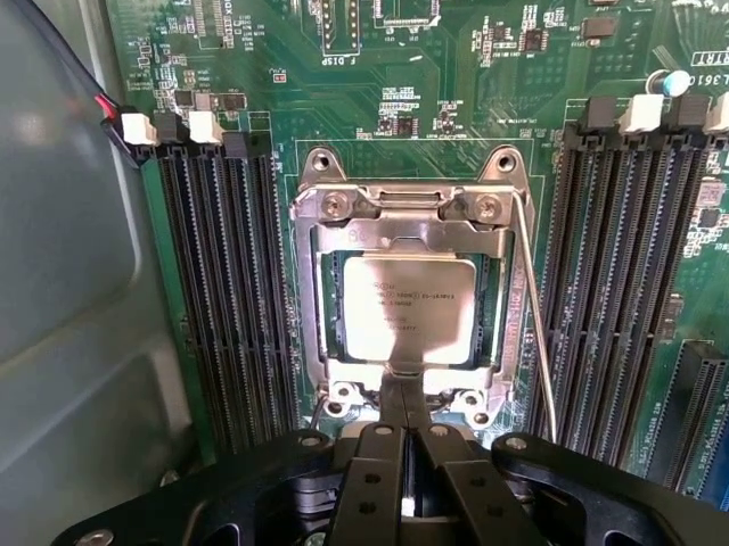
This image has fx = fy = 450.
Input: How long would a straight line from point (522, 348) to point (328, 458) be, in mm? Tell me briefly.
Output: The vector from point (522, 348) to point (328, 458) has a length of 83 millimetres.
Input: farther from camera: point (522, 348) or point (670, 65)? Tell me briefly.
Output: Ranking point (522, 348) and point (670, 65) by depth, the farther comes out as point (522, 348).
Input: Between point (166, 362) and point (670, 65), how far is it, in mm? Tell me briefly.
Output: The distance separating point (670, 65) and point (166, 362) is roughly 193 millimetres.
Input: What is the distance between the camera and point (399, 112), in mm? Tell me briefly.
Output: From the viewpoint of this photo, point (399, 112) is 133 millimetres away.
Input: Figure out whether point (160, 84) or point (291, 317) is nearer the camera. Tell me briefly.
Output: Comparing point (291, 317) and point (160, 84), the smaller distance from the camera belongs to point (160, 84).
Input: Measure point (160, 84) to point (291, 317), straight line. Report lengths in mm. Tell me briefly.
Output: Point (291, 317) lies at a distance from point (160, 84) of about 87 millimetres.
Input: Compute the depth of point (328, 458) in camera coordinates. Report lengths in mm. Tell me briefly.
Output: The range from the camera to point (328, 458) is 103 millimetres.
